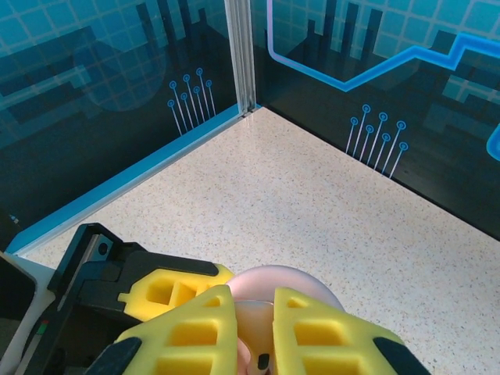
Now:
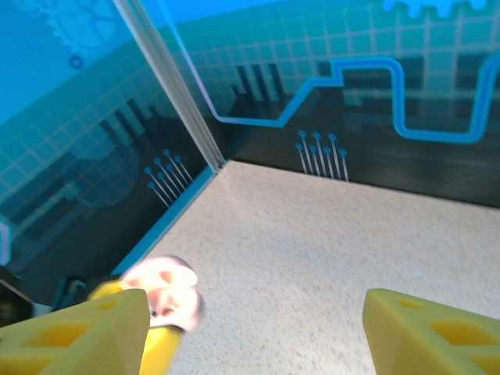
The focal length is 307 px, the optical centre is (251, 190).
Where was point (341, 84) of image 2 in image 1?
[453, 68]
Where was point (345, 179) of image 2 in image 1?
[388, 175]
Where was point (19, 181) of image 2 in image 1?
[18, 41]
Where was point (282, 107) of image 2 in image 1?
[359, 69]
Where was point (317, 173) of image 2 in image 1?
[359, 158]
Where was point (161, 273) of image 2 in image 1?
moved
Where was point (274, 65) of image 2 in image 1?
[379, 13]
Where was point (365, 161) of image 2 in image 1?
[424, 165]
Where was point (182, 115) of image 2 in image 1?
[231, 34]
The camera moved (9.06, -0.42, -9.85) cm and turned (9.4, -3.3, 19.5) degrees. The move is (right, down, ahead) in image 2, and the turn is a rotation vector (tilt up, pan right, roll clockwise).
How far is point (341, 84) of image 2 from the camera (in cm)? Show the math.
Same point in image 1: (453, 68)
Lens distortion: small
With the camera's turn undone = (453, 68) rotated by (-9.4, 3.3, -19.5) degrees = (421, 59)
Shift in x = 421 - 341 = 80 px
Pixels from centre = 421 - 251 = 170 px
Depth = (focal length * move right - pixels from centre * move ahead) / shift = (307 * 9.06 - 170 * (-9.85)) / 80 = (2781.42 - (-1674.5)) / 80 = 4455.92 / 80 = 55.7 cm
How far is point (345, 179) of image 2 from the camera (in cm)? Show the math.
Same point in image 1: (388, 175)
Lens distortion: small
With the camera's turn undone = (388, 175) rotated by (-9.4, 3.3, -19.5) degrees = (404, 176)
Shift in x = 404 - 345 = 59 px
Pixels from centre = 404 - 251 = 153 px
Depth = (focal length * move right - pixels from centre * move ahead) / shift = (307 * 9.06 - 153 * (-9.85)) / 59 = (2781.42 - (-1507.05)) / 59 = 4288.47 / 59 = 72.7 cm
